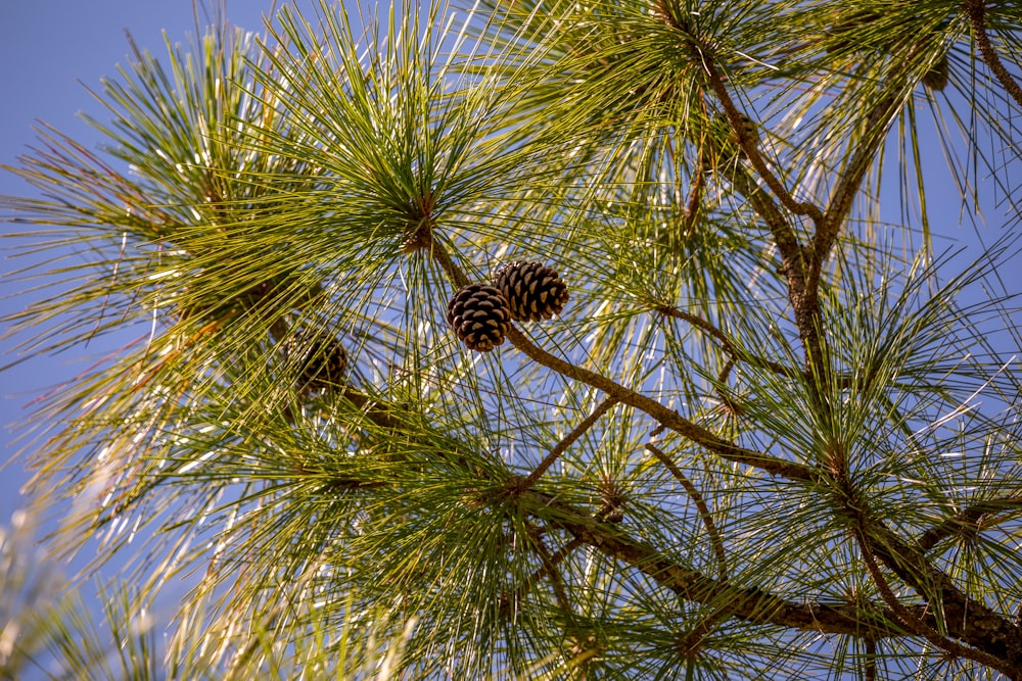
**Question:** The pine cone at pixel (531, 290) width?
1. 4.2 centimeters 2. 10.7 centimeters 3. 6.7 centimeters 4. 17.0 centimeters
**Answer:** 3. 6.7 centimeters

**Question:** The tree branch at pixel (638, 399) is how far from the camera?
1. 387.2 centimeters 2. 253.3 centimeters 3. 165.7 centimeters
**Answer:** 3. 165.7 centimeters

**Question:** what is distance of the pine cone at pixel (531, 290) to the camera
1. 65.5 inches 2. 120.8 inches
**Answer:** 1. 65.5 inches

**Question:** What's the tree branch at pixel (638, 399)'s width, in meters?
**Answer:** 0.014 meters

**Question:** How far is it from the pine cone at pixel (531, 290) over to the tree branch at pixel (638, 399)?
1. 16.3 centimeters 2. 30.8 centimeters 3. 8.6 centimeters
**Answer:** 1. 16.3 centimeters

